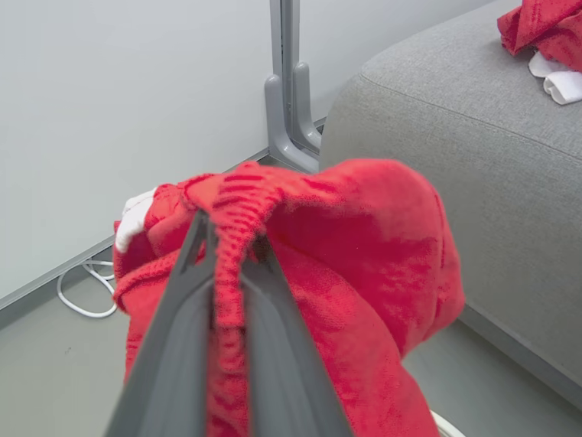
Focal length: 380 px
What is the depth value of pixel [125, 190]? 61.9 cm.
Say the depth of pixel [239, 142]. 76.1 cm.
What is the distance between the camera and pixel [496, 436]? 50.8 cm.
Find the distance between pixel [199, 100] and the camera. 63.6 cm.
